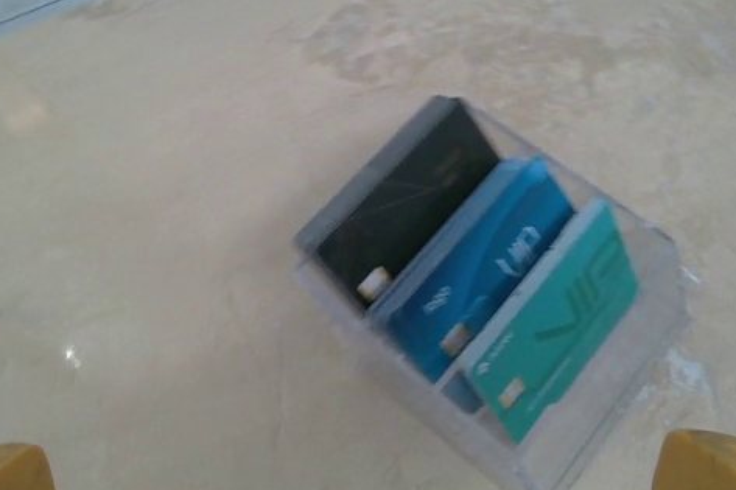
Q1. Left/right offset of the black VIP credit card at 416,182 with respect to the end effector (metres)? Count left as positive.
A1. -0.026

Q2. gripper axis vs the teal-blue card at 564,308: inside 0.05 metres? Answer yes or no.
A2. no

Q3. What's the approach distance from the fingertips to the teal-blue card at 564,308 (metres)?
A3. 0.124

